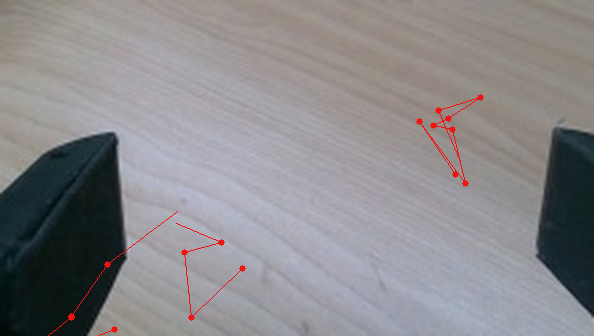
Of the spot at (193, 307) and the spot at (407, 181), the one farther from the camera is the spot at (407, 181).
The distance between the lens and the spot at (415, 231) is 243 mm.
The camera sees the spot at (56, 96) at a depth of 288 mm.
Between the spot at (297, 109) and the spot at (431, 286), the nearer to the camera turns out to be the spot at (431, 286).
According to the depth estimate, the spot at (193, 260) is 235 mm from the camera.
